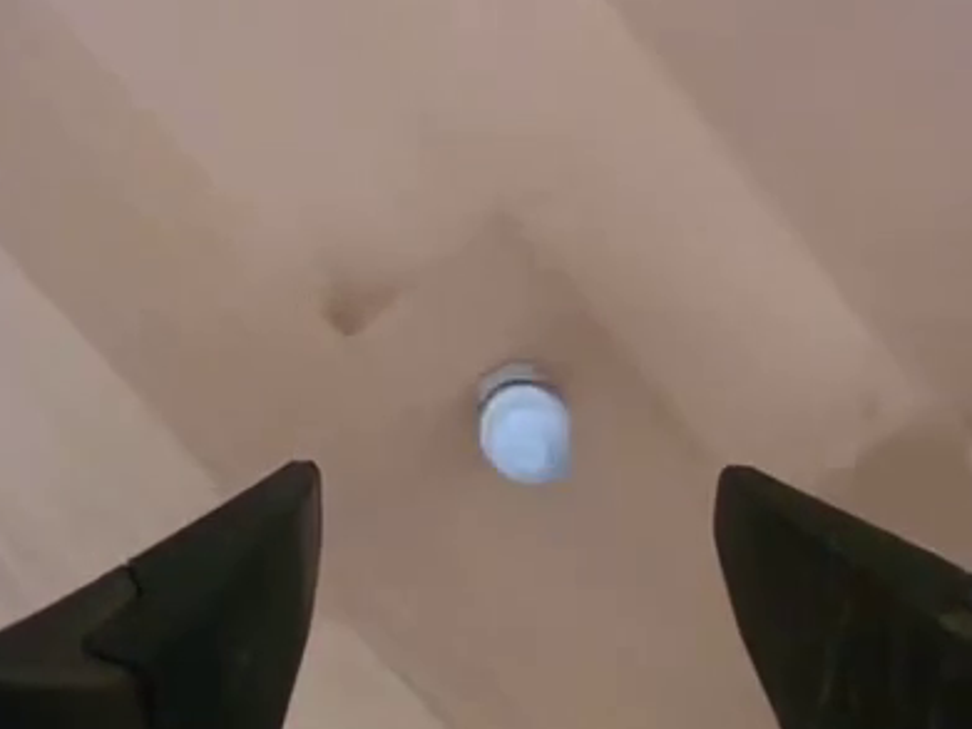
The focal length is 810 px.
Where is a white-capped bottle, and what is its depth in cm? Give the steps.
Position in the image: (523, 431)
Opposite edges: (481, 424), (570, 424)
Size in the image = 570 - 481 = 89 px
Real size ~ 1.7 cm
Depth = focal length * real size / size in the image = 810 * 1.7 / 89 = 15.5 cm
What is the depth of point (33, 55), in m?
0.179
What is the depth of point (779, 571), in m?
0.092
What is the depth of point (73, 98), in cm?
18.0
